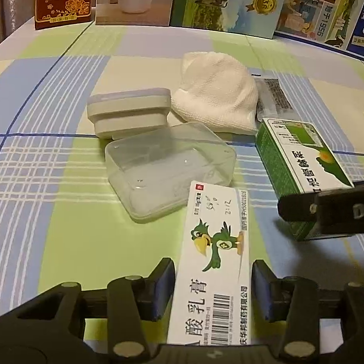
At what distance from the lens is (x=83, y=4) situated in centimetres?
43.0

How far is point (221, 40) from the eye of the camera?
0.45m

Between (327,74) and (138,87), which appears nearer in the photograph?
(138,87)

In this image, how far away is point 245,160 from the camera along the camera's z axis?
249 millimetres

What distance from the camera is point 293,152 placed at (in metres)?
0.22

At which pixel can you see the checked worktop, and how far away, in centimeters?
(7, 189), 19.7 centimeters

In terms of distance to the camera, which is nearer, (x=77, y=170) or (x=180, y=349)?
(x=180, y=349)

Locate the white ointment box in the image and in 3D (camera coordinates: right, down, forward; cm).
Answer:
(216, 256), at (1.7, 3.7, 14.3)

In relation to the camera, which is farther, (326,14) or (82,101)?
(326,14)

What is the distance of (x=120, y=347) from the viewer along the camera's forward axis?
6.1 cm

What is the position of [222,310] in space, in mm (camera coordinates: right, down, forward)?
(18, 59, 125)

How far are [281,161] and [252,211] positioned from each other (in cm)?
4.6

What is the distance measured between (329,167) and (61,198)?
206 millimetres

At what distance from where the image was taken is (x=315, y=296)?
82 millimetres

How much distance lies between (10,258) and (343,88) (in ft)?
1.58

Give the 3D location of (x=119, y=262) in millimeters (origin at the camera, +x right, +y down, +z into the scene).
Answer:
(-39, 48, 171)

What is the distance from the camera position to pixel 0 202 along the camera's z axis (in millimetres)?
188

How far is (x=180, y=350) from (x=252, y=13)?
547 millimetres

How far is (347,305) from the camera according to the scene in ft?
0.24
